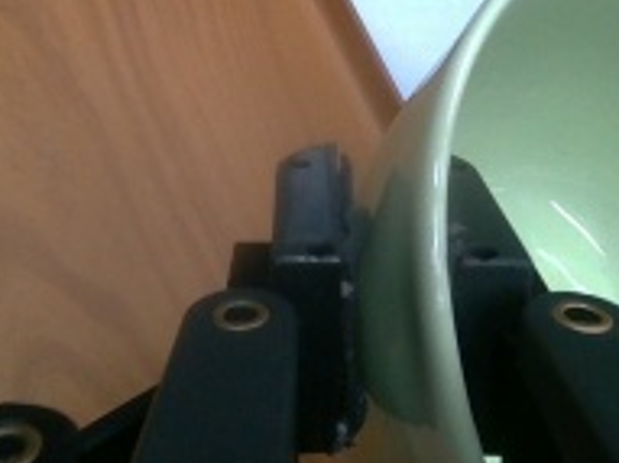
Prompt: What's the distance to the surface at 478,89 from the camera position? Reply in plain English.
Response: The depth is 6 in.

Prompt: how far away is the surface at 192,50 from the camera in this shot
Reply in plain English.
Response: Looks like 9 in.

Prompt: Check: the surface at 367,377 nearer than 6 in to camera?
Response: yes

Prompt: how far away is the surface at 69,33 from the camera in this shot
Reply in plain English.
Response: Approximately 8 in.

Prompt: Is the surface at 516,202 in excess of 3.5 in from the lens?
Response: yes

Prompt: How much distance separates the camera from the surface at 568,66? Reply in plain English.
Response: Roughly 6 in from the viewpoint.

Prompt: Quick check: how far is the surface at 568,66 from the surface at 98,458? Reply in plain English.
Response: It comes to 5 in.

